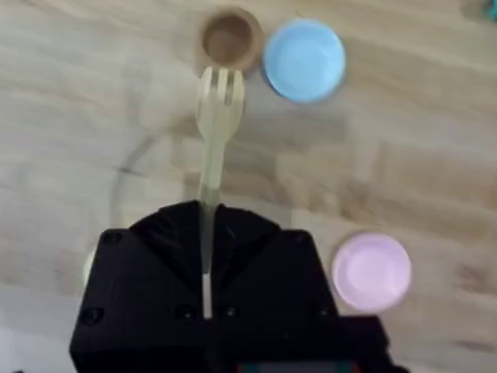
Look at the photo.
**Edge to edge, how wide is the blue plate at (303, 55)? In inches, please. Roughly is fine.**
3 in

**Between the pink plate at (372, 269) and the blue plate at (303, 55), what's the distance?
(A) 27 in
(B) 15 in
(C) 5 in
(D) 9 in**
(D) 9 in

**What distance separates the blue plate at (303, 55) from the camera?
(A) 7 in
(B) 15 in**
(B) 15 in

**Of the pink plate at (372, 269) and the wooden fork at (221, 83), which sits deeper in the scene?
(A) the pink plate
(B) the wooden fork**
(A) the pink plate

